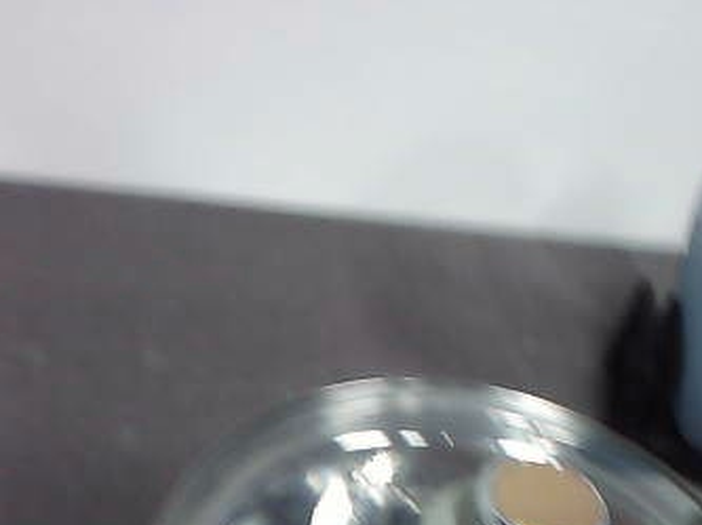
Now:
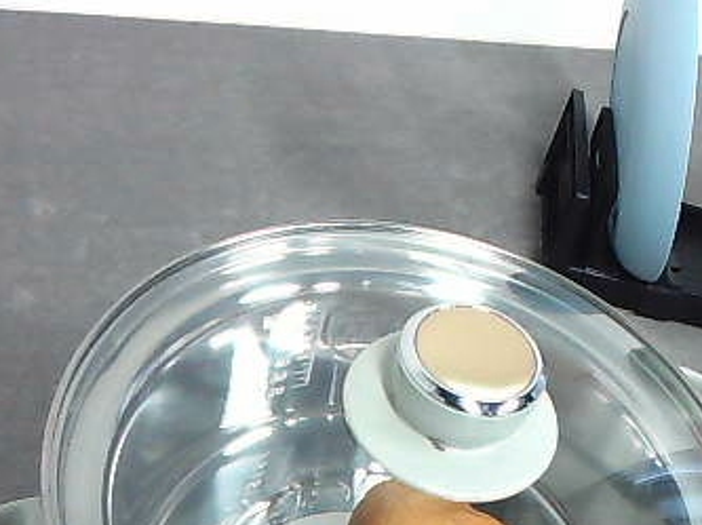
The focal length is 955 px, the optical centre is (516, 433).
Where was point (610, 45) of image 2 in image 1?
[680, 245]
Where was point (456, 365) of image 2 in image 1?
[527, 512]
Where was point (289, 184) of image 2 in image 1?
[375, 348]
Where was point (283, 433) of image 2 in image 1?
out of view
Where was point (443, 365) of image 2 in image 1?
[515, 511]
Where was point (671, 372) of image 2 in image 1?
out of view
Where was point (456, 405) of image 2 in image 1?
out of view
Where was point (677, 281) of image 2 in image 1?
out of view
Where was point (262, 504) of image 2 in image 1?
out of view
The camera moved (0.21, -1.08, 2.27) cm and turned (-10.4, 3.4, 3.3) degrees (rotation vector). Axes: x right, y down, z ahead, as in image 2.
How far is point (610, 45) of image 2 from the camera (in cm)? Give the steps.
Match in image 1: (680, 245)
Lens distortion: small
With the camera's turn undone = (680, 245) rotated by (10.4, -3.4, -3.3) degrees = (613, 50)
Parallax in y = 50 − 45 = 5 px, too small to triangulate
Depth by eye ≈ 88.2 cm
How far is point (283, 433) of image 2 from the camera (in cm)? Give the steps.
Match in image 1: out of view, so can't triangulate
Depth by eye ≈ 40.3 cm
